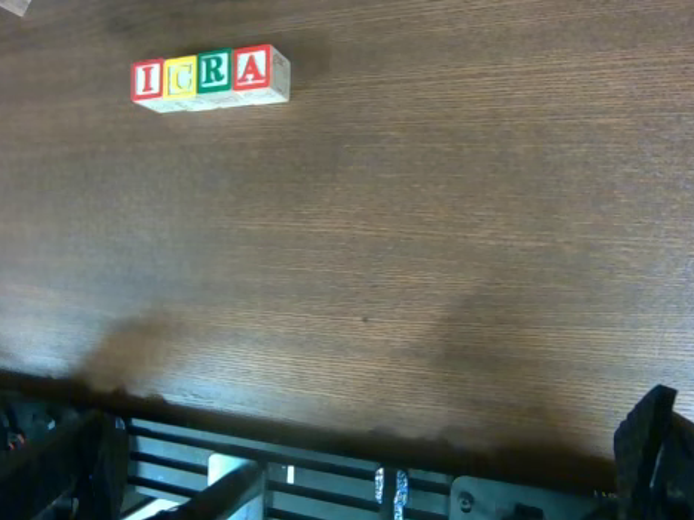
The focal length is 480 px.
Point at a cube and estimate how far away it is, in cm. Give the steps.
Location: (261, 65)
Opposite edges: (261, 45), (261, 104)
Apparent size = 104 - 45 = 59 px
Physical size ≈ 4.0 cm
Distance = focal length · physical size / apparent size = 480 · 4.0 / 59 = 32.5 cm
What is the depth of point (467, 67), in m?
0.314
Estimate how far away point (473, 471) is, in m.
0.312
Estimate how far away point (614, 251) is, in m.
0.285
